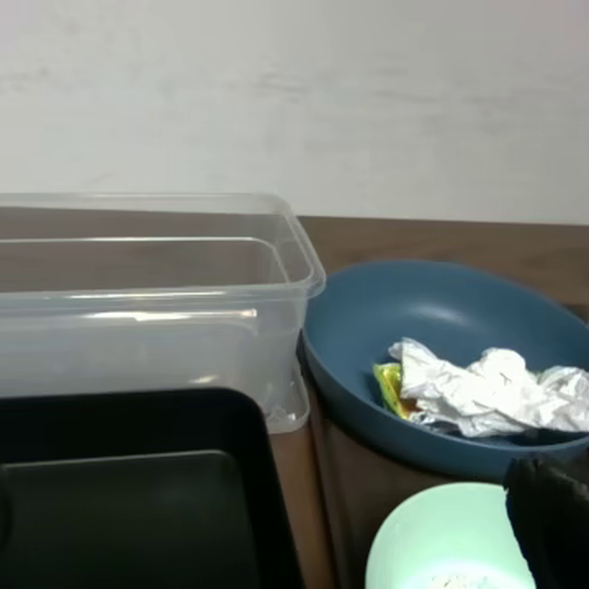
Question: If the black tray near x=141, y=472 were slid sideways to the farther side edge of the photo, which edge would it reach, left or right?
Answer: right

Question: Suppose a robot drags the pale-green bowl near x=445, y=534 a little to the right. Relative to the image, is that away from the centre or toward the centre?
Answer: away from the centre

